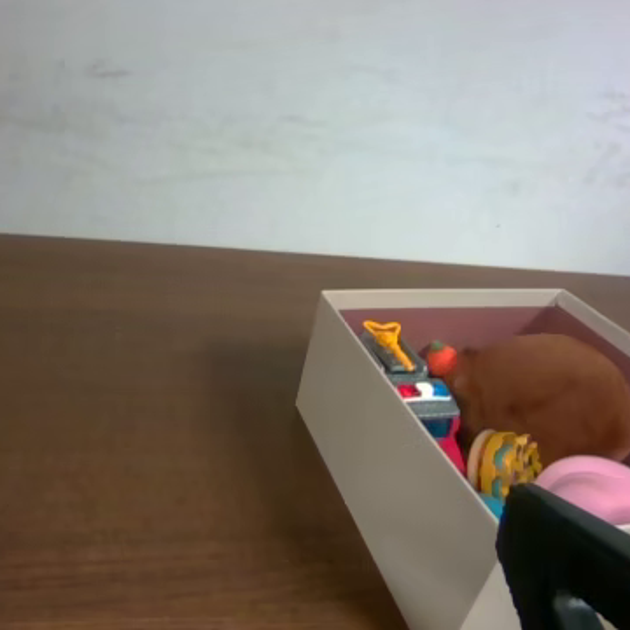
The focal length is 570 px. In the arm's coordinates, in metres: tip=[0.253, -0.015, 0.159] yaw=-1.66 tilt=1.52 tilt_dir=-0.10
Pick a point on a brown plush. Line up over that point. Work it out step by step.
Brown plush: at (538, 385)
Going straight down, the gripper lands: below the picture
Error right in the picture ~ 0.195 m
Error up in the picture ~ 0.205 m
Picture right, in the arm's axes = (cos(yaw), sin(yaw)) = (cos(-1.66), sin(-1.66)) = (-0.089, -0.996)
Picture up, in the arm's axes = (-sin(yaw), cos(yaw)) = (0.996, -0.089)
Move = error right * picture right + error up * picture up = 0.195 * (-0.089, -0.996) + 0.205 * (0.996, -0.089) = (0.187, -0.212) m
Goal = tip + move = (0.253, -0.015) + (0.187, -0.212) = (0.440, -0.227) m
Distance to move = sqrt(0.187**2 + (-0.212)**2) = 0.283 m
Lined up already (within 0.02 m)? 0.283 >= 0.02, so no
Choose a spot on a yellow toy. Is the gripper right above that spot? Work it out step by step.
Yellow toy: at (503, 464)
Going straight down, the gripper lands: below the picture
Error right in the picture ~ 0.165 m
Error up in the picture ~ 0.163 m
Picture right, in the arm's axes = (cos(yaw), sin(yaw)) = (cos(-1.66), sin(-1.66)) = (-0.089, -0.996)
Picture up, in the arm's axes = (-sin(yaw), cos(yaw)) = (0.996, -0.089)
Move = error right * picture right + error up * picture up = 0.165 * (-0.089, -0.996) + 0.163 * (0.996, -0.089) = (0.148, -0.179) m
Goal = tip + move = (0.253, -0.015) + (0.148, -0.179) = (0.401, -0.194) m
Distance to move = sqrt(0.148**2 + (-0.179)**2) = 0.232 m
Lined up (within 0.02 m)? 0.232 >= 0.02, so no
